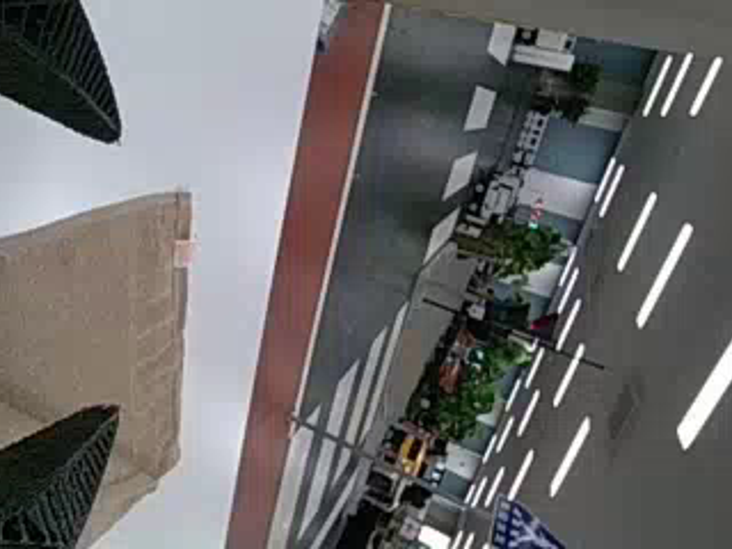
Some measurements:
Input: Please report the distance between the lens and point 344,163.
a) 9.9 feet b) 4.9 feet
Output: a) 9.9 feet
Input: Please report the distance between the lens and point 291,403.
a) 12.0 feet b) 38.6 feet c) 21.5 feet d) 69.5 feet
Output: a) 12.0 feet
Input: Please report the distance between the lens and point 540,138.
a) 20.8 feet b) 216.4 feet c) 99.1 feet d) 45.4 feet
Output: d) 45.4 feet
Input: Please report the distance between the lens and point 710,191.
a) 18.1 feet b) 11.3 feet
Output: a) 18.1 feet
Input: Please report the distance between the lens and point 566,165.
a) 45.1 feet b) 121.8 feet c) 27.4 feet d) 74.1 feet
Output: a) 45.1 feet
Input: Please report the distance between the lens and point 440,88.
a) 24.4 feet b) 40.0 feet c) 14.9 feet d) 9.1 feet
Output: c) 14.9 feet
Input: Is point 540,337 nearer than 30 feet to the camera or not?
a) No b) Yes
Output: b) Yes
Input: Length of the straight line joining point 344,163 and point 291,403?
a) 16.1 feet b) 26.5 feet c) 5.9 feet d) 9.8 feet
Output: c) 5.9 feet
